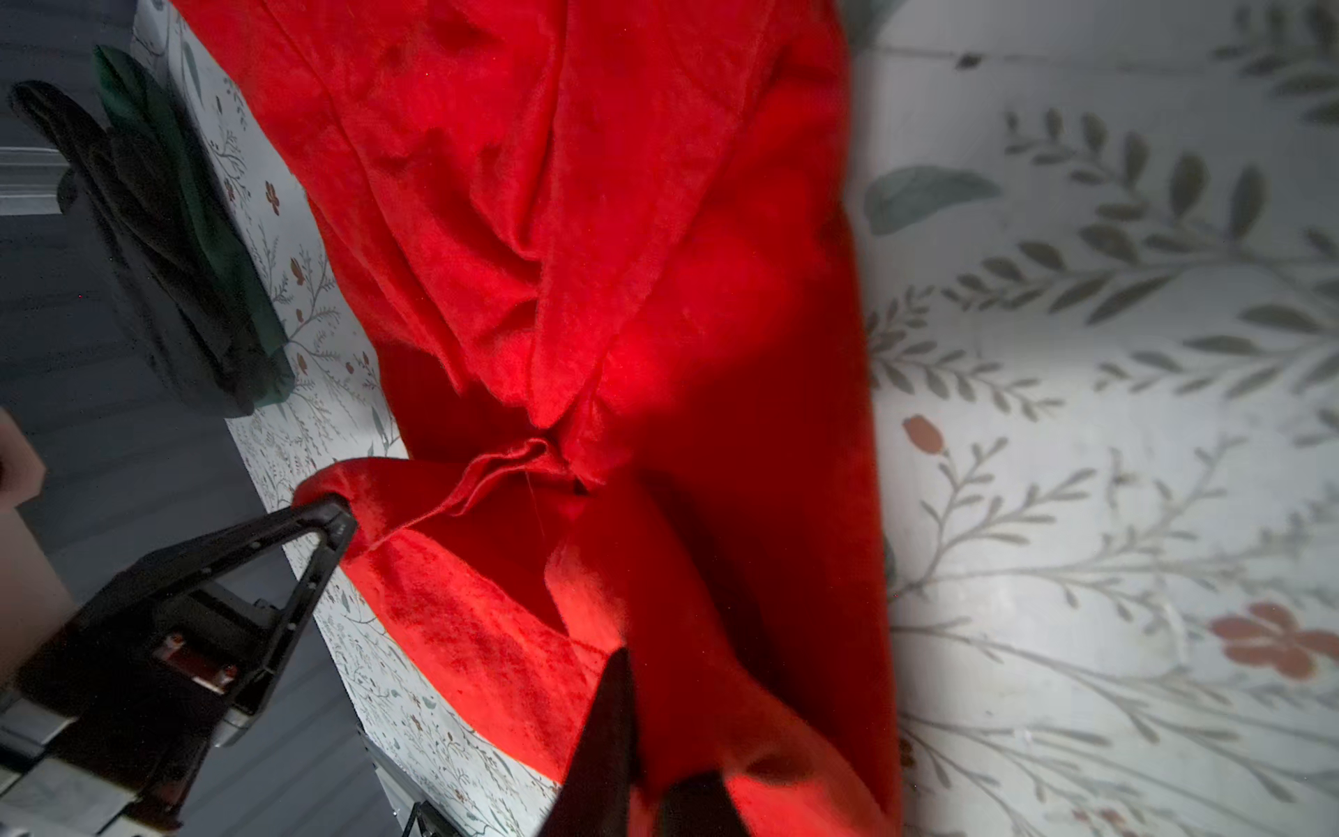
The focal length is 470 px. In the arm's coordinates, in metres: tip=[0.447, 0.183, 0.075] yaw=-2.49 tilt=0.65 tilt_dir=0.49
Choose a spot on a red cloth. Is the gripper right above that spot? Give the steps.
Red cloth: at (569, 172)
Spot straight below the gripper: (768, 523)
Gap right in the picture: about -0.045 m
Gap up in the picture: about 0.090 m
Picture right, in the arm's axes = (cos(yaw), sin(yaw)) = (cos(-2.49), sin(-2.49)) = (-0.795, -0.606)
Picture up, in the arm's axes = (-sin(yaw), cos(yaw)) = (0.606, -0.795)
Move = gap right * picture right + gap up * picture up = -0.045 * (-0.795, -0.606) + 0.090 * (0.606, -0.795) = (0.090, -0.044) m
New position = tip + move = (0.447, 0.183) + (0.090, -0.044) = (0.537, 0.139) m
Distance to move = sqrt(0.090^2 + (-0.044)^2) = 0.100 m
Lined up (within 0.02 m)? 0.100 >= 0.02, so no
